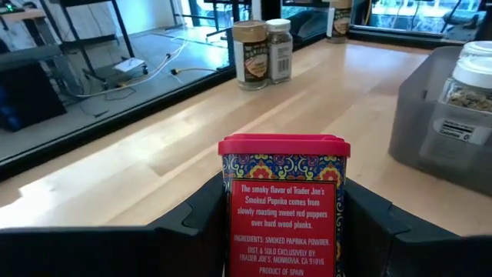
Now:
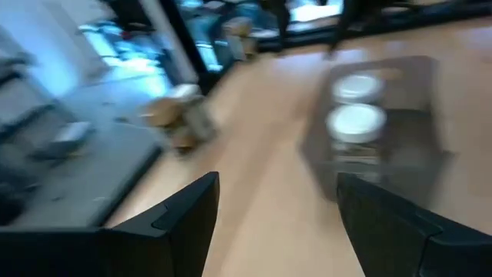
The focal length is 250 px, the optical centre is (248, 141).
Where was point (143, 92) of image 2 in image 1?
[201, 57]
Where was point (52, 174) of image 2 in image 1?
[98, 94]
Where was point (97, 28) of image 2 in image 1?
out of view
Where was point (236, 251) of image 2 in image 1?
hidden
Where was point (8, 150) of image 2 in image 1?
[72, 59]
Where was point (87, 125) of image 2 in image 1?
[143, 63]
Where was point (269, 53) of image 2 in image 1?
[357, 41]
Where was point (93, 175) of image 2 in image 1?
hidden
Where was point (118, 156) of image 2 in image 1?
hidden
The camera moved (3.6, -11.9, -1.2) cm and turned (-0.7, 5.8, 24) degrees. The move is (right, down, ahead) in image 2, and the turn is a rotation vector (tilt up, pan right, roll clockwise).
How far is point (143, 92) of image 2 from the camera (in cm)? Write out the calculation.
Match in image 1: (201, 57)
Lens distortion: small
Without the rotation = (201, 57) rotated by (0.7, -5.8, -24) degrees = (142, 84)
Disparity in y = 84 - 92 = -8 px, too small to triangulate
Depth: about 340.5 cm
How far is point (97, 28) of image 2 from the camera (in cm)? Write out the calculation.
Match in image 1: out of view, so can't triangulate
Depth: about 338.5 cm
